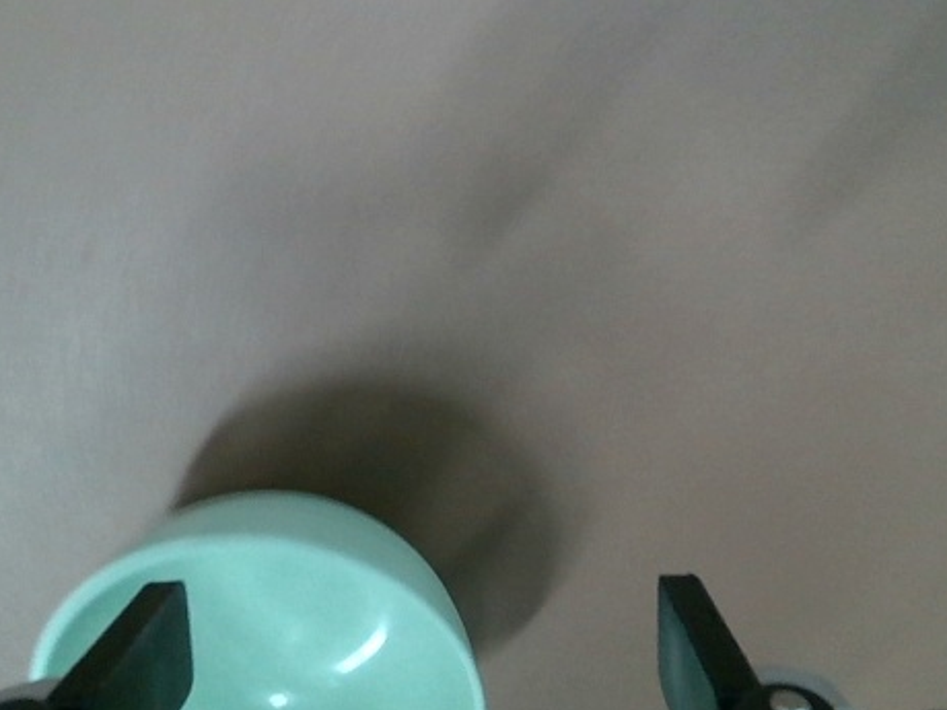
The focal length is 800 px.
(1) How far does the green bowl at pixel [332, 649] sit from the gripper fingertips (mm)?
Solution: My estimate: 136 millimeters.
